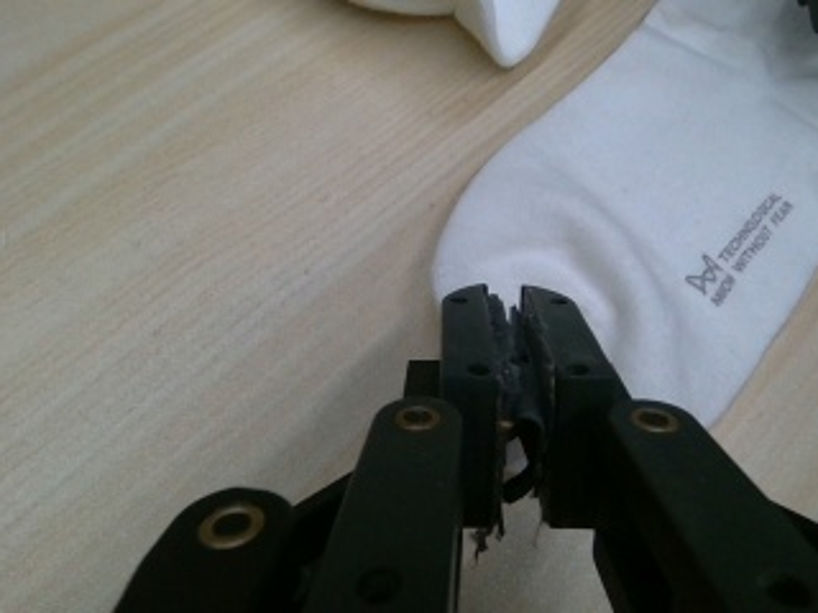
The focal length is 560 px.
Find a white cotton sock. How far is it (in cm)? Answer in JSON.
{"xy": [663, 205], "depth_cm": 14.7}
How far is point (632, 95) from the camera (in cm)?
16.1
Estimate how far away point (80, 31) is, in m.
0.140
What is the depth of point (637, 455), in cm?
6.3
